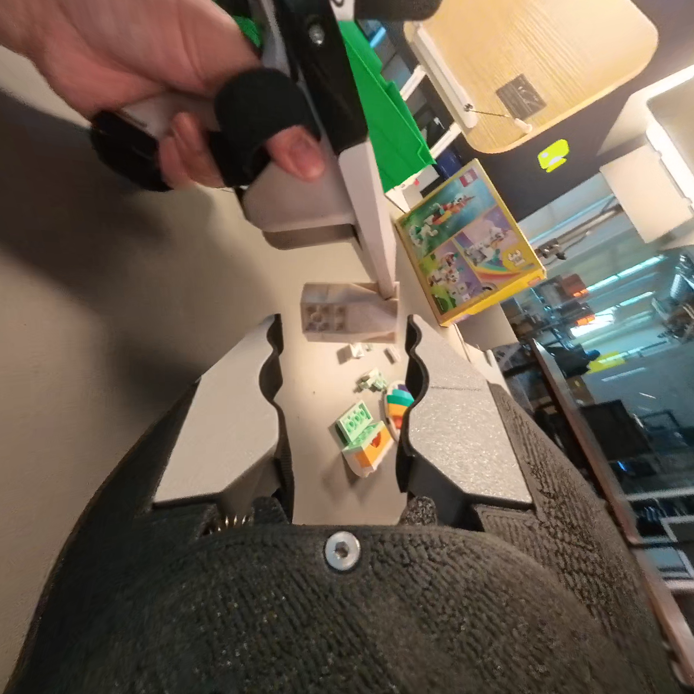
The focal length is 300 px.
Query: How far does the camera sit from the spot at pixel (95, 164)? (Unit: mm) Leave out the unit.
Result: 146
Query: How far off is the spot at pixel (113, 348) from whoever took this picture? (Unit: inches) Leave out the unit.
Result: 4.6
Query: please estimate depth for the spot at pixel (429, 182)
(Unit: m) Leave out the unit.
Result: 1.853
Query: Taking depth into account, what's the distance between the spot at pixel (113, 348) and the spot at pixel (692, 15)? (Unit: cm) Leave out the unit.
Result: 229.8
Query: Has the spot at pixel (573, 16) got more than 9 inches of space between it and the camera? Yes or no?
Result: yes
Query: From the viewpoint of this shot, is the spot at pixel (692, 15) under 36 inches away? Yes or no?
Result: no
